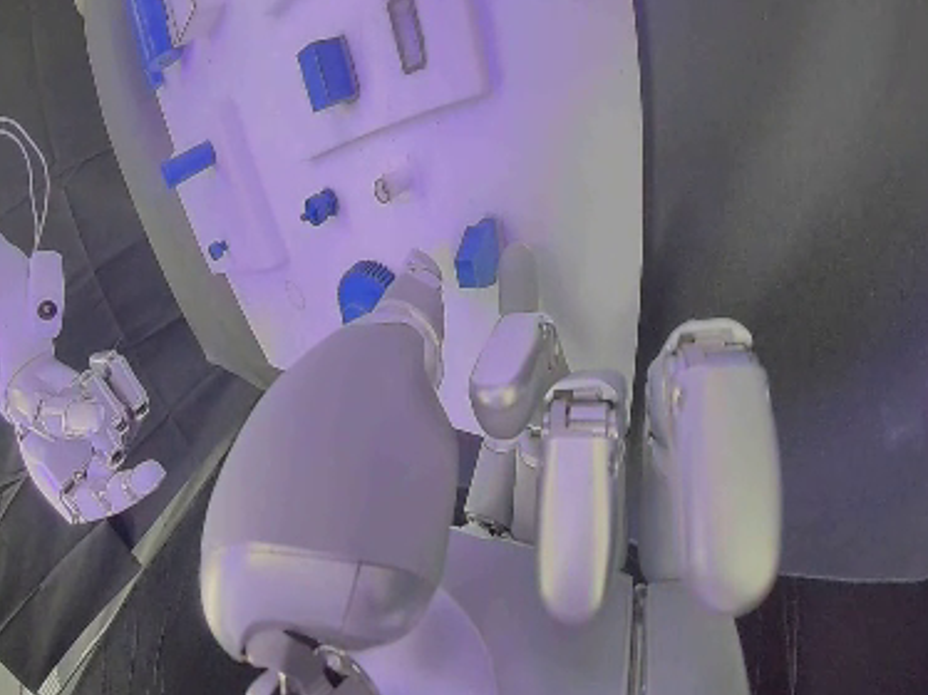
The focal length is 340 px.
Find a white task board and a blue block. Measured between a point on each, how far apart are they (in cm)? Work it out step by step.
White task board: pixel (554, 137), depth ≈ 10.7 cm
Blue block: pixel (326, 65), depth ≈ 11.0 cm
Offset across the image ≈ 9.0 cm
Depth offset = 11.0 - 10.7 = 0.3 cm
Total distance = √(offset across the image² + depth offset²) = √(9.0² + 0.3²) = 9.0 cm
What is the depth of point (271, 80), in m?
0.149
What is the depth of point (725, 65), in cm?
7.0
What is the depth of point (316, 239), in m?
0.204
